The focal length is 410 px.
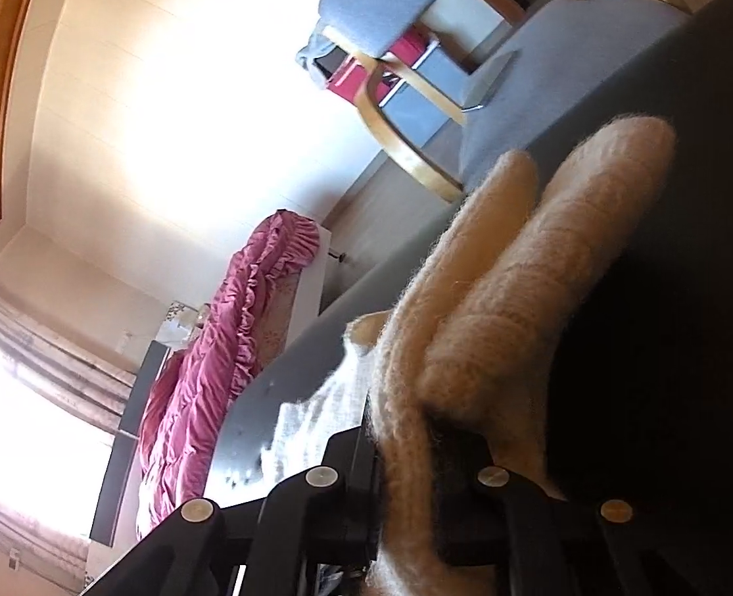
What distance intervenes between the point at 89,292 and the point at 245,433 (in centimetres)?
351.8

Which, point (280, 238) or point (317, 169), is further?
point (317, 169)

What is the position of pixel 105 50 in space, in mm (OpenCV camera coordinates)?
(-1884, -1690, 2008)

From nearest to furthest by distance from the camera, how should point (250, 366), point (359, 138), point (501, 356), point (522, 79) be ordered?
point (501, 356)
point (522, 79)
point (250, 366)
point (359, 138)

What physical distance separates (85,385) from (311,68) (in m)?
2.900

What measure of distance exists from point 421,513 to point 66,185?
3921 millimetres

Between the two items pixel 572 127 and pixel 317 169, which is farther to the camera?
pixel 317 169

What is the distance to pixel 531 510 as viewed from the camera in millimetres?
63

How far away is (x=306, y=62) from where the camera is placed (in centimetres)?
190.6

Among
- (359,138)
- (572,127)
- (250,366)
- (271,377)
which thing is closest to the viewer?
(572,127)

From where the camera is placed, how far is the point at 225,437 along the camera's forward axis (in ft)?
2.707

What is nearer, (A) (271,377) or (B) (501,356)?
(B) (501,356)

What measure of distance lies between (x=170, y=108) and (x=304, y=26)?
1091mm

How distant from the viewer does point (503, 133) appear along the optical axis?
53.6 cm

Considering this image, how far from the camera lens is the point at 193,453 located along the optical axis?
119.3cm

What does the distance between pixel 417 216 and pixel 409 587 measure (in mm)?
1802

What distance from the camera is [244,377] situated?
1434 mm

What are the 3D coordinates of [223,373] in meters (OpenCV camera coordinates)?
(-0.529, 0.278, 1.417)

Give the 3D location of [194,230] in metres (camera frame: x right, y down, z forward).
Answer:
(-1.414, -0.541, 3.090)

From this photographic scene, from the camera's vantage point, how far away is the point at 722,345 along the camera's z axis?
0.419ft

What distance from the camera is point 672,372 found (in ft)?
0.482

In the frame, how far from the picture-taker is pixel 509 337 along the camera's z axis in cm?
9.0

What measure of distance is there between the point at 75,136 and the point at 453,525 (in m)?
3.614
